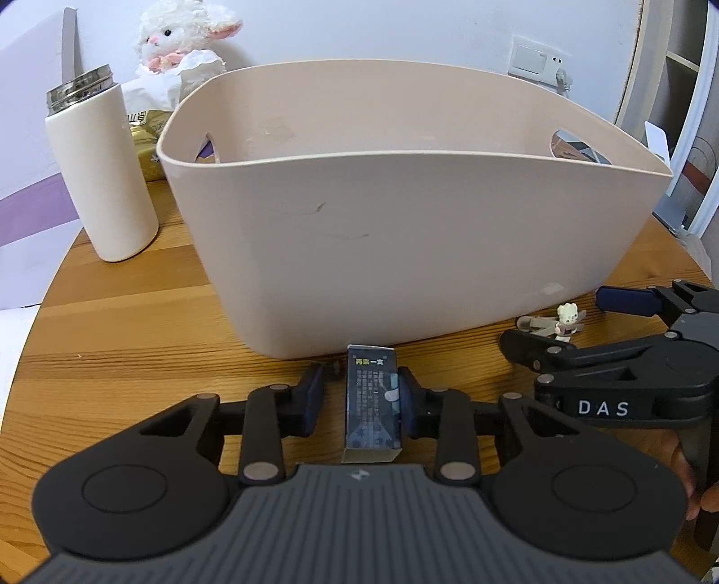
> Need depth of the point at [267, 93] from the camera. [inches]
about 8.9 inches
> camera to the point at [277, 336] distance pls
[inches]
about 5.9 inches
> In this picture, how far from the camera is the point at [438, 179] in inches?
about 3.8 inches
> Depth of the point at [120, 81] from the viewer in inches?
about 14.6 inches
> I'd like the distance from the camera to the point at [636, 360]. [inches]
about 4.0 inches
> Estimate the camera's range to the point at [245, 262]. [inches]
about 4.3 inches
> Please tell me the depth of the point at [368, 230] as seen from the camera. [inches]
about 4.2 inches
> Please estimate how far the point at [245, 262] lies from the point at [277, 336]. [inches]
about 1.9 inches
